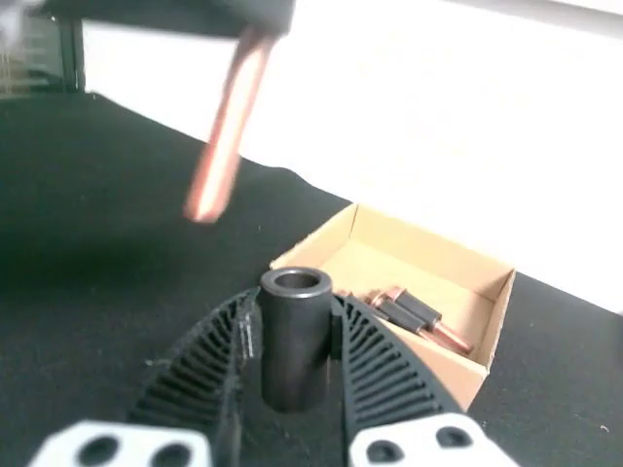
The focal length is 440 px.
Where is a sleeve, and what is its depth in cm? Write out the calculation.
Position in the image: (293, 345)
Endpoints: (295, 267), (295, 411)
Apparent size = 411 - 267 = 144 px
Real size: about 4.1 cm
Distance from the camera = focal length * real size / apparent size = 440 * 4.1 / 144 = 12.5 cm
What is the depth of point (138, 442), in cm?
7.2
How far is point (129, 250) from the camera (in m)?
0.371
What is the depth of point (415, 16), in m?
0.397
